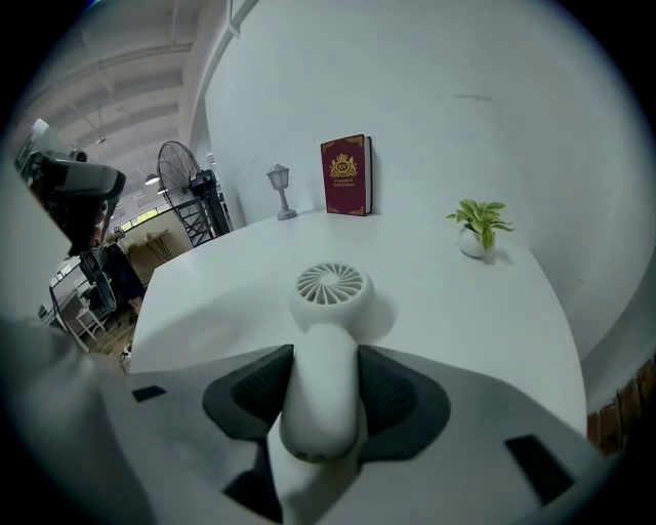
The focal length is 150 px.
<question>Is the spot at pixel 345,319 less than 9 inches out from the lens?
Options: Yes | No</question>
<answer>Yes</answer>
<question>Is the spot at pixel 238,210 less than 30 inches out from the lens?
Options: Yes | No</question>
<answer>No</answer>
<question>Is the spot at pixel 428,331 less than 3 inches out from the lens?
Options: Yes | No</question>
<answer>No</answer>
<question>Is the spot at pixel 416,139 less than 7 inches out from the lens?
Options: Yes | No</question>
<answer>No</answer>
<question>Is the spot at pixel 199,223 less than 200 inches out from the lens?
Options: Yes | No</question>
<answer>Yes</answer>
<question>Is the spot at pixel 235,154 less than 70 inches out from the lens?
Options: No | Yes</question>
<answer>Yes</answer>
